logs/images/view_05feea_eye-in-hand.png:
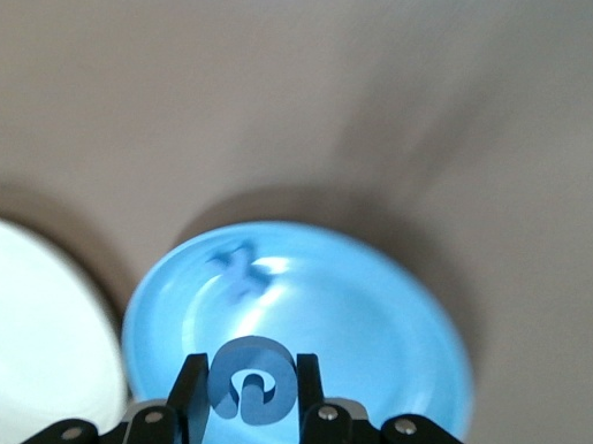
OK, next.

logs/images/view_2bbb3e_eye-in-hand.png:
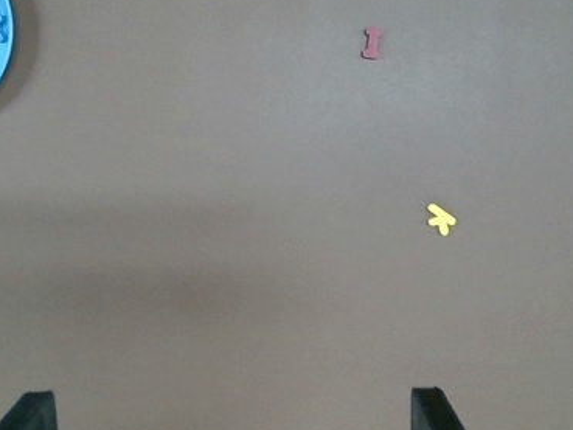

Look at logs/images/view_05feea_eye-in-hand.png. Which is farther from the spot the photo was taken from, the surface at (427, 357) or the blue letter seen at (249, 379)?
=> the surface at (427, 357)
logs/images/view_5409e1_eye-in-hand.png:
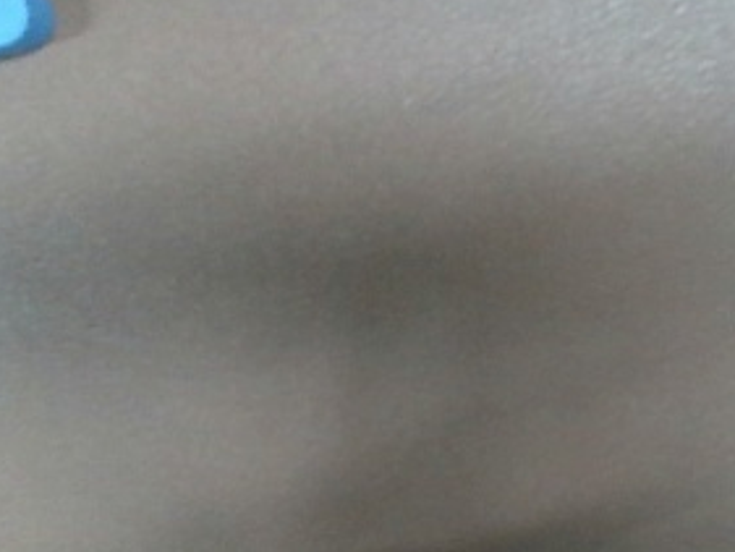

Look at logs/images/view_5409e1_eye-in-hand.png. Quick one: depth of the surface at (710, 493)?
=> 0.140m
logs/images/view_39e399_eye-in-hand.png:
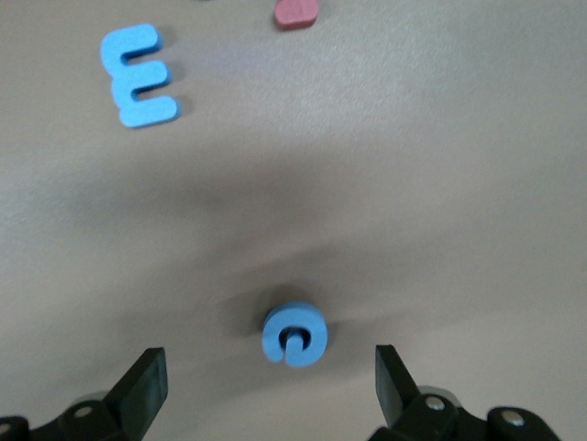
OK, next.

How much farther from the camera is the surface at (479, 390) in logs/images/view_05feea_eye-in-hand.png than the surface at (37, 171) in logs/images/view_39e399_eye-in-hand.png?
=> 0.106m
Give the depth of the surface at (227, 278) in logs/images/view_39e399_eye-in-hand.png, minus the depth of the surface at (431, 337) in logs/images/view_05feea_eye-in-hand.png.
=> -0.072m
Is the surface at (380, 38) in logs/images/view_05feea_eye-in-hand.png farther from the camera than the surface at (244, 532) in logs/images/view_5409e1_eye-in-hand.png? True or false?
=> true
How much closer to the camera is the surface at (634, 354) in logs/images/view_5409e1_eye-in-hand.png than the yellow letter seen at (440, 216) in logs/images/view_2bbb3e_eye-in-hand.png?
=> 0.516m
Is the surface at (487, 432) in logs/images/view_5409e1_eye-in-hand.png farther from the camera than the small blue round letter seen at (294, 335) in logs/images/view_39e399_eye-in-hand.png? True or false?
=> false
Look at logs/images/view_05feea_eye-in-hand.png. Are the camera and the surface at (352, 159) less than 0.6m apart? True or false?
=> true
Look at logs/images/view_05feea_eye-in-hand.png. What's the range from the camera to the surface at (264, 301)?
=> 0.256m
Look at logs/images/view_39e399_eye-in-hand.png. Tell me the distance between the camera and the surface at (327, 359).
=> 0.182m
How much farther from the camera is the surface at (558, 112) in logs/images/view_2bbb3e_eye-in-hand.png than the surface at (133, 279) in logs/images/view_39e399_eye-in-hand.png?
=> 0.471m
